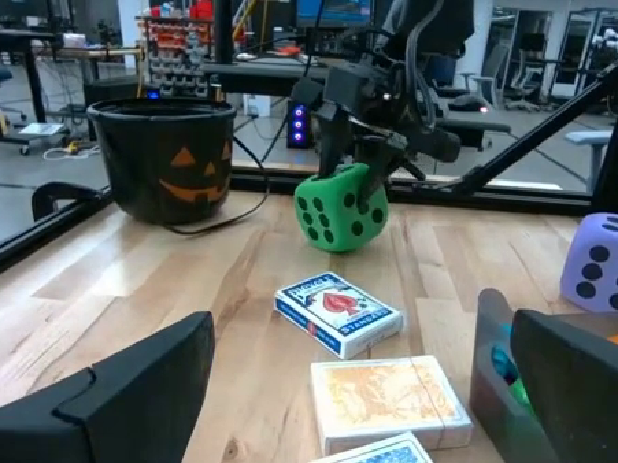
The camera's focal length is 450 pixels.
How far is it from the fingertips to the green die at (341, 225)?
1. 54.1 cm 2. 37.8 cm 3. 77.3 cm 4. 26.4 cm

2

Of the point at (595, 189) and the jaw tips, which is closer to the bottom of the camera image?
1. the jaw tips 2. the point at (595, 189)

1

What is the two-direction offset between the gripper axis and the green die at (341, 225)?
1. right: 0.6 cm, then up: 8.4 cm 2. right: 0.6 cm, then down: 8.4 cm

2

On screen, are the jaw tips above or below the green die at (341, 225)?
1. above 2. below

2

